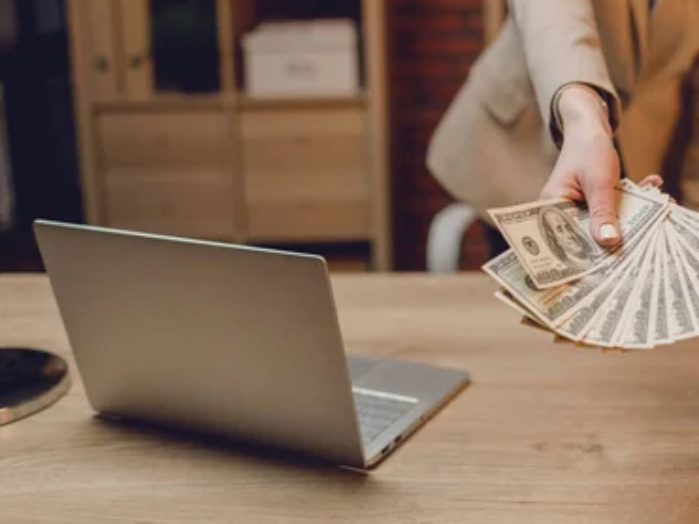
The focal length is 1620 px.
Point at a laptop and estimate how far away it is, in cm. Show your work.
Location: (230, 345)
Opposite edges: (46, 270), (422, 421)
Apparent size = sqrt((422 - 46)^2 + (421 - 270)^2) = 405 px
Actual size: about 39.8 cm
Depth = focal length * actual size / apparent size = 1620 * 39.8 / 405 = 159.2 cm
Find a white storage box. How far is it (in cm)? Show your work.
Location: (302, 59)
Opposite edges: (245, 61), (357, 55)
Apparent size = sqrt((357 - 245)^2 + (61 - 55)^2) = 112 px
Actual size: about 23.5 cm
Depth = focal length * actual size / apparent size = 1620 * 23.5 / 112 = 339.9 cm
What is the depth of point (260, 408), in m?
1.579
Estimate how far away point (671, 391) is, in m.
1.732
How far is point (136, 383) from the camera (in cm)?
164.1
